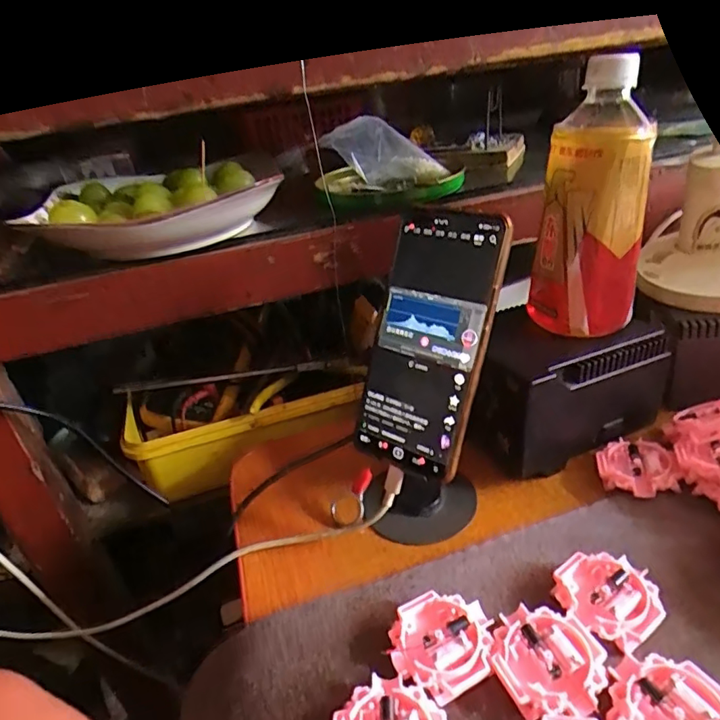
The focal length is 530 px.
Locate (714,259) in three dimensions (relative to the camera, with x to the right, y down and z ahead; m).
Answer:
(0.300, -0.085, 0.452)

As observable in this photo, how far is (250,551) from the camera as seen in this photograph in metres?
0.367

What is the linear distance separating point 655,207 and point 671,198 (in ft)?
0.052

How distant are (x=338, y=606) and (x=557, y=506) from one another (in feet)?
0.550

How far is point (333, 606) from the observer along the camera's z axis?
31.7 cm

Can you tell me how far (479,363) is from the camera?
1.044 feet

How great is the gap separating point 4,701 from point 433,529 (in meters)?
0.262

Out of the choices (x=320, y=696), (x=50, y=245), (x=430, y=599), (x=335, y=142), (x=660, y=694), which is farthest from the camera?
(x=335, y=142)

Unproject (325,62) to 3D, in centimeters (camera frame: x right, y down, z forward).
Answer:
(-2.7, -23.8, 42.7)

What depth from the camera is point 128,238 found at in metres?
0.353

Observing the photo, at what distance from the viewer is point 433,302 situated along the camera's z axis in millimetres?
334

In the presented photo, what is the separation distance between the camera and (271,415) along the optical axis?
0.497 metres

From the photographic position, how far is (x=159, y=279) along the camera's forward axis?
15.46 inches

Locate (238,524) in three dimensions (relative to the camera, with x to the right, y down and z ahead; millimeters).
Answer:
(-90, 121, 393)

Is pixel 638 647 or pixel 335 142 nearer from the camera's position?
pixel 638 647

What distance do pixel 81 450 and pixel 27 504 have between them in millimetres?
98

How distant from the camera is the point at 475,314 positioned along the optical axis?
0.315 metres

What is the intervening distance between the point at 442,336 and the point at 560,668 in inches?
7.29

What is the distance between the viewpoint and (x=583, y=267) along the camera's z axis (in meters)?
0.374

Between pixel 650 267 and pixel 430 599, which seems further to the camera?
pixel 650 267

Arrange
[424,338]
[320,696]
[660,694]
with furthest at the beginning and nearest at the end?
1. [424,338]
2. [320,696]
3. [660,694]

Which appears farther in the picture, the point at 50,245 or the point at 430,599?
the point at 50,245

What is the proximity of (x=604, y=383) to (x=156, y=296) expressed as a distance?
0.331 metres
